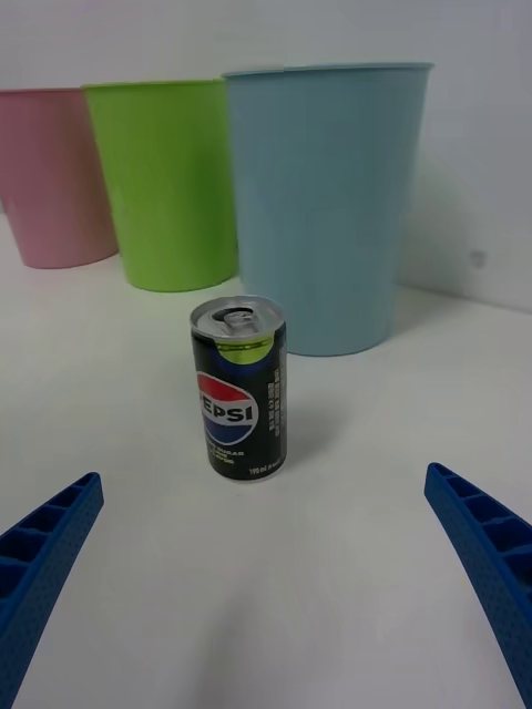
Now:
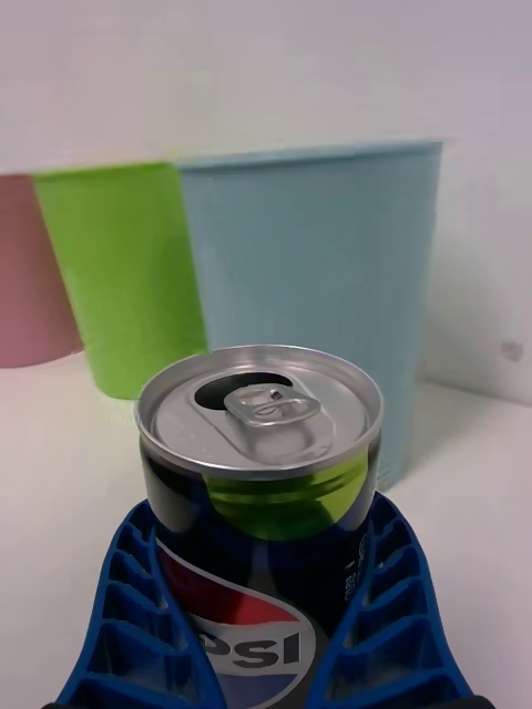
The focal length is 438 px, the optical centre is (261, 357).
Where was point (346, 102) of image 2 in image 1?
[356, 37]
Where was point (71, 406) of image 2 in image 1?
[109, 296]
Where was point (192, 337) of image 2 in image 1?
[214, 241]
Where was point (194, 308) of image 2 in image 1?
[218, 215]
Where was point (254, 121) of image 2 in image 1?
[275, 52]
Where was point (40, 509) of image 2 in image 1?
[98, 358]
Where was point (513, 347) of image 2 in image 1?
[479, 255]
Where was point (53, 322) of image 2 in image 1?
[88, 231]
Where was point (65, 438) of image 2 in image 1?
[109, 317]
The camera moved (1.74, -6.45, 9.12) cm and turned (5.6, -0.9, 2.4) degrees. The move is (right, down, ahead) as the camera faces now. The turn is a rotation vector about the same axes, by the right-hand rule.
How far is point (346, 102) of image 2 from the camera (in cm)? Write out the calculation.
Match in image 1: (356, 37)
Lens distortion: too large to triangulate
Estimated depth ≈ 37.5 cm
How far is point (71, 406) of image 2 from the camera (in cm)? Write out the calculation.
Match in image 1: (109, 296)
Lens distortion: small
Corrected for the turn = (109, 296) rotated by (-5.6, 0.9, -2.4) degrees = (116, 346)
Shift in y = 346 − 406 = -60 px
Pixels from centre = 346 − 357 = -11 px
Depth = (focal length × move down − pixels from centre × move ahead) ÷ shift = (438 × (-6.45) − (-11) × 9.12) ÷ (-60) = (-2825.1 − (-100.32)) ÷ (-60) = -2724.78 ÷ (-60) = 45.4 cm
